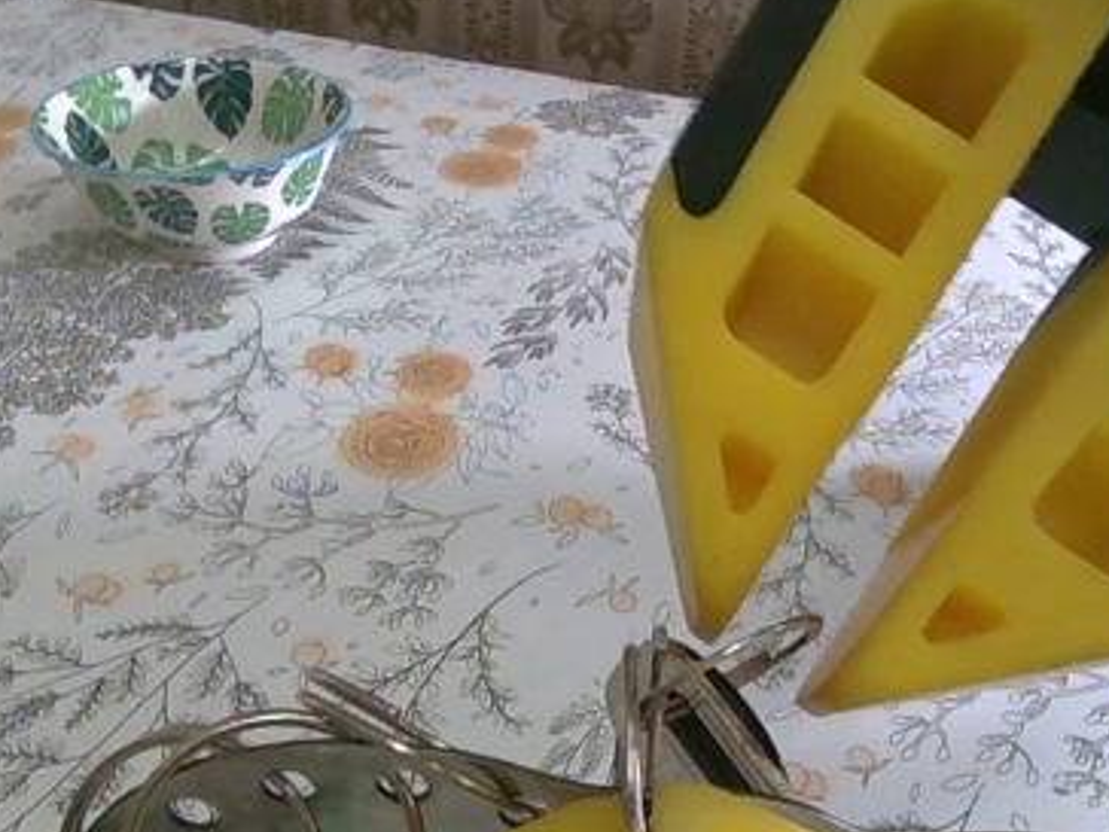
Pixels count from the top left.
grip width for the patterned bowl at pixel (193, 190) = 10.9 centimetres
